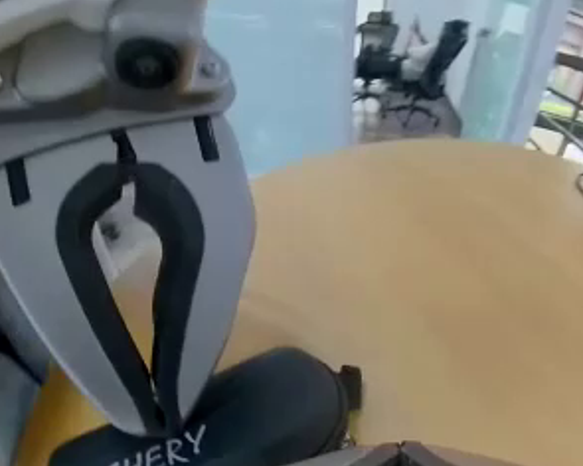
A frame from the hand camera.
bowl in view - no
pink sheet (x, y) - no pink sheet in this image
